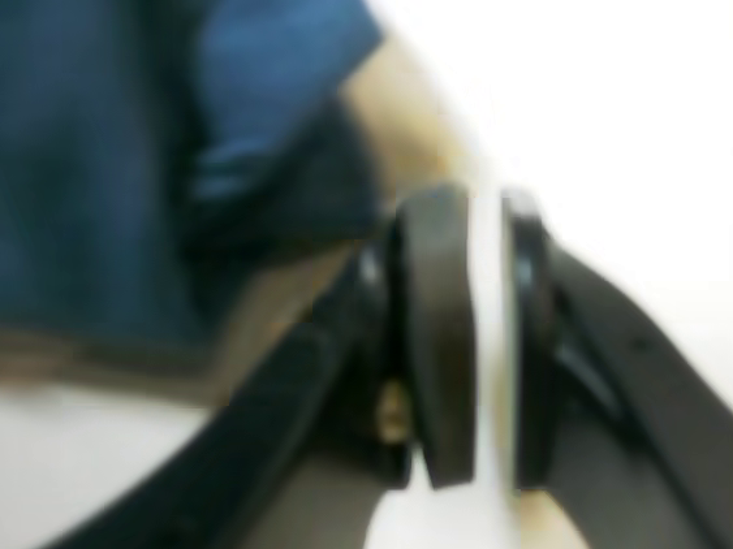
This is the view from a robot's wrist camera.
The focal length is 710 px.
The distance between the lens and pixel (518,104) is 133 millimeters.
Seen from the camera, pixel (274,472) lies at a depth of 67 millimeters.
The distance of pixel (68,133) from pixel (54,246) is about 23 millimeters.
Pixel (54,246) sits 156 millimeters from the camera.
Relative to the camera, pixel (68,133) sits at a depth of 152 millimeters.
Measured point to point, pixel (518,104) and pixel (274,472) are 91 millimeters apart.
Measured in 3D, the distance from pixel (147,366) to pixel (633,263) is 101 millimeters.
